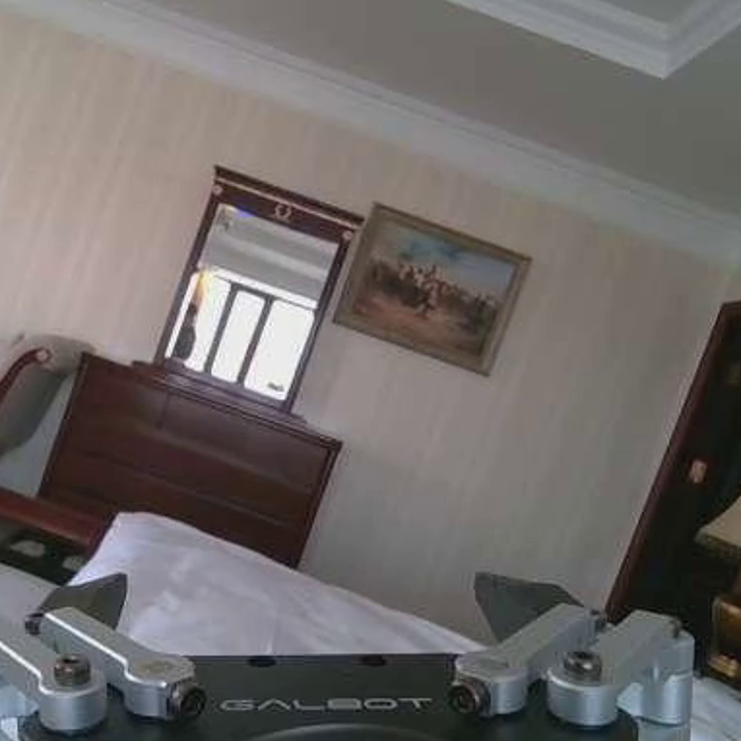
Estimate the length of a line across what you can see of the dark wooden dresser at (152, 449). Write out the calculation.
True size ~ 113.3 cm
Edges: (64, 420), (316, 504)
Size in the image = sqrt((316 - 64)**2 + (504 - 420)**2) = 266 px
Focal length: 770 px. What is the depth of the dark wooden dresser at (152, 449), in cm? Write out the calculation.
Distance = focal length * true size / size in the image = 770 * 113.3 / 266 = 328.0 cm
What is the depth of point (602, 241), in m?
3.704
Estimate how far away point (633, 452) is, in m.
3.746
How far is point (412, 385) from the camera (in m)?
3.723
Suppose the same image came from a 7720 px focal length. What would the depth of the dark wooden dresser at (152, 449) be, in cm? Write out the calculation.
Distance = focal length * true size / size in the image = 7720 * 113.3 / 266 = 3288.3 cm
